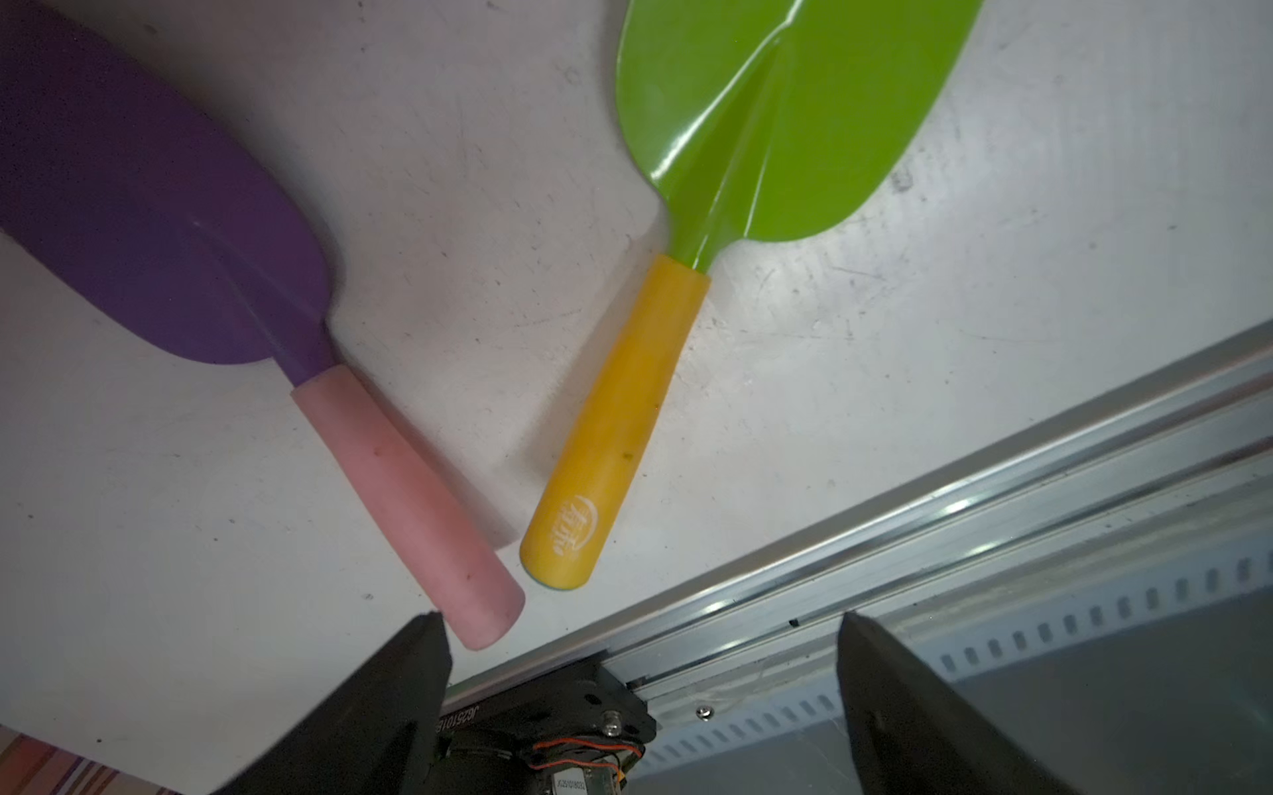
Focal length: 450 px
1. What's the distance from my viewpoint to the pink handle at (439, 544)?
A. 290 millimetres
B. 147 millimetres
B.
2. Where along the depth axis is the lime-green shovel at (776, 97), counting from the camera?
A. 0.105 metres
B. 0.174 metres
A.
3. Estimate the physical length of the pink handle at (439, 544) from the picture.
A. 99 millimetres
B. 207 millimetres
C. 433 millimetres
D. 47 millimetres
A.
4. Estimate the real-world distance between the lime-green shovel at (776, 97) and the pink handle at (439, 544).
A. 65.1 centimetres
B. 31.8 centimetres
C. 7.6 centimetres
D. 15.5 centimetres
D.
